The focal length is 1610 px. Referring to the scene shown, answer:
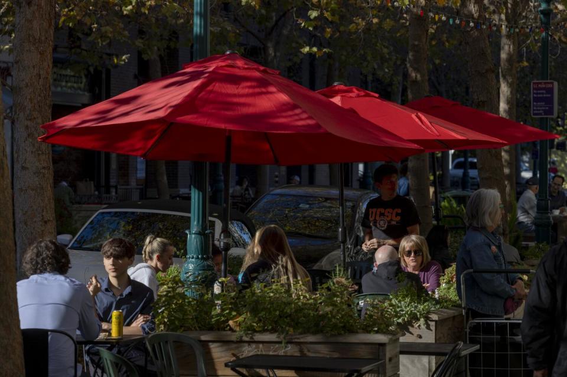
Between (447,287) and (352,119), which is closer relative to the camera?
(352,119)

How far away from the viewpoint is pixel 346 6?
43.5 m

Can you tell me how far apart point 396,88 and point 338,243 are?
34.0m

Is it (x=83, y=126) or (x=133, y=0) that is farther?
(x=133, y=0)

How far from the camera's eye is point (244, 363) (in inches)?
344

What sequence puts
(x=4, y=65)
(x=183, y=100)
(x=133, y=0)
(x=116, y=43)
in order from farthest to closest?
(x=116, y=43) → (x=4, y=65) → (x=133, y=0) → (x=183, y=100)

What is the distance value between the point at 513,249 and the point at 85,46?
2824cm

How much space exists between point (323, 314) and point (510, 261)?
809 cm

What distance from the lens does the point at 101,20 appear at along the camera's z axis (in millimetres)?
31589

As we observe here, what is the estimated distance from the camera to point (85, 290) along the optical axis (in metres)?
10.4

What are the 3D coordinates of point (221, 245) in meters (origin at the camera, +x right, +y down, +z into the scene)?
(-0.47, 0.43, 12.06)

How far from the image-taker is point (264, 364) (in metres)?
8.70

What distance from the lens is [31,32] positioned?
14.9 meters

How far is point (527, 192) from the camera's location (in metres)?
31.7

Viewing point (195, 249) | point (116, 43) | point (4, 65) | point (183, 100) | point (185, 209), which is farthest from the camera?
point (116, 43)

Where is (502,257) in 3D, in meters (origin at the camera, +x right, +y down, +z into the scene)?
(1.70, 0.54, 12.46)

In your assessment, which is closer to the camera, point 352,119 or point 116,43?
point 352,119

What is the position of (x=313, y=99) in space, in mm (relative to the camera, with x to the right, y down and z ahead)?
(219, -642, 11585)

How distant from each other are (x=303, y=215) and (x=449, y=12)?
2366cm

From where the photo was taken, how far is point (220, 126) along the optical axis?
9.91m

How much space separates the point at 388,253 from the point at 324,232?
356 inches

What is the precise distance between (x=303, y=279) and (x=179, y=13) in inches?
754

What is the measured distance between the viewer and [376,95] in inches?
668
